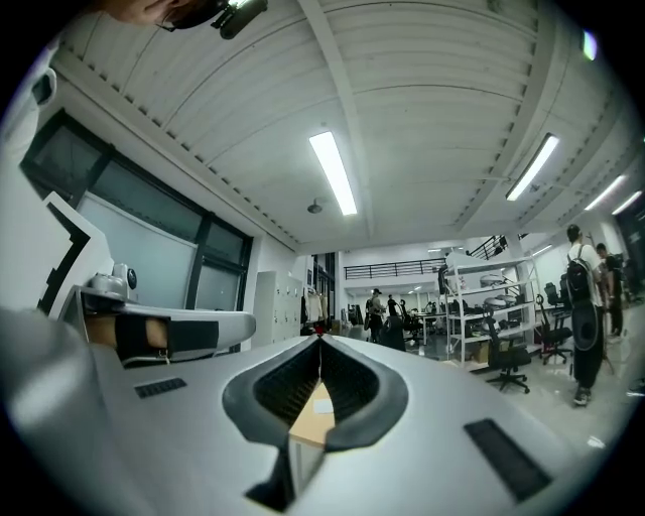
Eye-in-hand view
Prompt: What's farther from the viewpoint: pixel (x=219, y=187) or pixel (x=424, y=239)?
Response: pixel (x=424, y=239)

Prompt: Depth reading at pixel (x=287, y=240)? A rough figure will do.
Response: approximately 323cm

Prompt: What is the distance between the camera and pixel (x=324, y=118)? A rough figure will do.
Response: approximately 107cm

Prompt: Which one's further back, pixel (x=416, y=219) or pixel (x=266, y=302)?
Response: pixel (x=416, y=219)

Prompt: Range to pixel (x=258, y=280)? A rough figure will do.
Response: approximately 233cm

